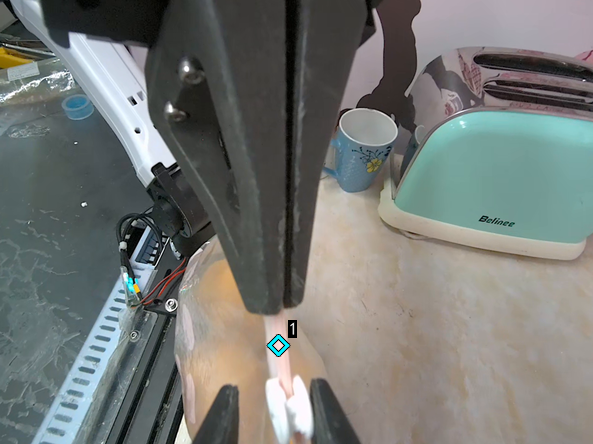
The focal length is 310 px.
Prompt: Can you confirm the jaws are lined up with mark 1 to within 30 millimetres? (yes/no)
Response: yes

